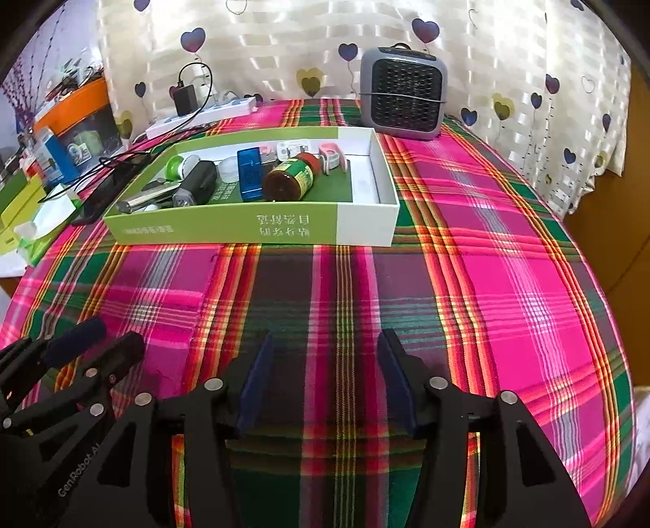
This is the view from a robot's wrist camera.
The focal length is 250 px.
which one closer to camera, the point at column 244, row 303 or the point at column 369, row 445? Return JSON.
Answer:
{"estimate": "point at column 369, row 445"}
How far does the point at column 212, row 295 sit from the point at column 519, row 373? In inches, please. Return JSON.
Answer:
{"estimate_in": 7.6}
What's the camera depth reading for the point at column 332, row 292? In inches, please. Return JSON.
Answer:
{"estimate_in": 5.7}
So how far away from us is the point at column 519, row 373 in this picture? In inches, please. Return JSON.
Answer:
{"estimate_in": 4.1}
